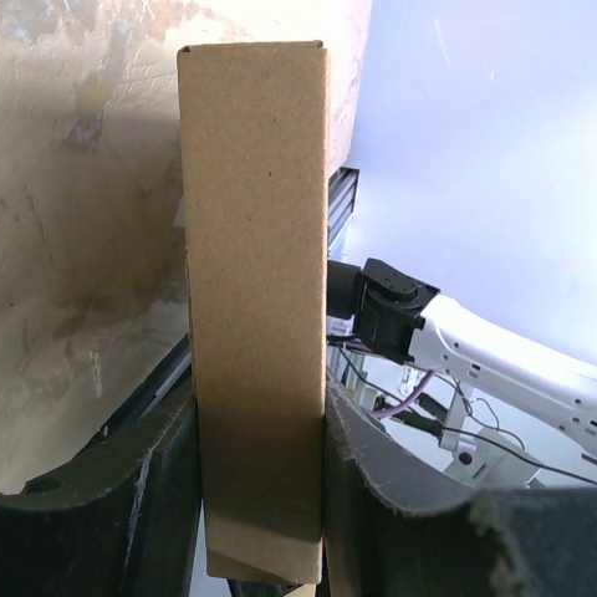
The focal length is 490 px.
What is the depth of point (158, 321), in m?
0.271
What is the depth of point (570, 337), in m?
0.773
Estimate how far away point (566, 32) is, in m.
0.593
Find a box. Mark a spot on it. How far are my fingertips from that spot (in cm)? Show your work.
Where the fingertips would meet: at (262, 382), depth ≈ 14.8 cm
Box: at (251, 98), depth ≈ 9.5 cm
Ahead = object depth - fingertip depth = 9.5 - 14.8 = -5.3 cm
Right of the fingertips ≈ 0.1 cm
Down from the fingertips ≈ -6.4 cm
Total distance = sqrt(ahead^2 + right^2 + down^2) = sqrt((-5.3)^2 + 0.1^2 + (-6.4)^2) = 8.3 cm
